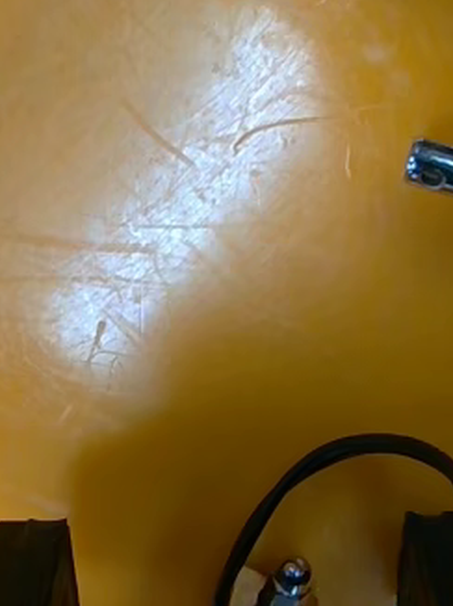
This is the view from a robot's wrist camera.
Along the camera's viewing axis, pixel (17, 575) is 9.6 centimeters out.
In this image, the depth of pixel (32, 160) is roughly 10.3 centimeters.
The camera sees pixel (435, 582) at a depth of 9.1 centimeters.
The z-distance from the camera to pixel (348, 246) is 9.7 centimeters.
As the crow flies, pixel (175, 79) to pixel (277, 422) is 5.1 centimeters.
